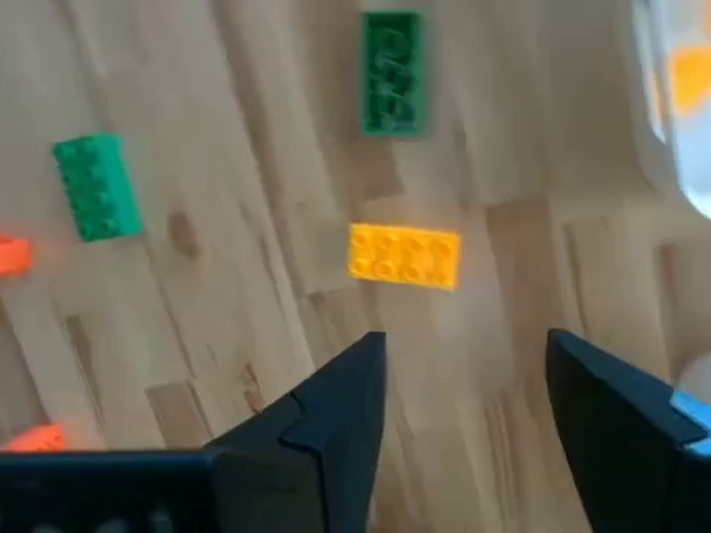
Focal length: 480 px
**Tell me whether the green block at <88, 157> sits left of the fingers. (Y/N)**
Y

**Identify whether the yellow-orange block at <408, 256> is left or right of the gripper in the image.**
left

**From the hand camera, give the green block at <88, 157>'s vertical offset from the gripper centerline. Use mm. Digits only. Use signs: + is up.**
15

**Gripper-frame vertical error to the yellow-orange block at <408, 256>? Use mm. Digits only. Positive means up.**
-38

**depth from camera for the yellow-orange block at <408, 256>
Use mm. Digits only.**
281

